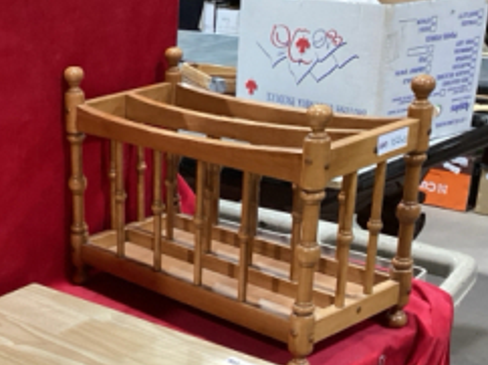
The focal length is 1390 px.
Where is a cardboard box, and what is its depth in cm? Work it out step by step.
Pixel: (366, 51)
Edges: (240, 51), (478, 51)
Span in pixels = 478 − 240 = 238 px
Real span ≈ 40.9 cm
Distance = focal length × real span / span in pixels = 1390 × 40.9 / 238 = 238.9 cm
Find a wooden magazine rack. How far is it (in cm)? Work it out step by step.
Pixel: (242, 251)
Edges: (73, 158), (408, 247)
Span in pixels = √((408 − 73)² + (247 − 158)²) = 347 px
Real span ≈ 47.3 cm
Distance = focal length × real span / span in pixels = 1390 × 47.3 / 347 = 189.5 cm
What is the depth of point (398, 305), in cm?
191.4
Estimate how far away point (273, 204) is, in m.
2.44
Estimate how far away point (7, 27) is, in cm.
186.5
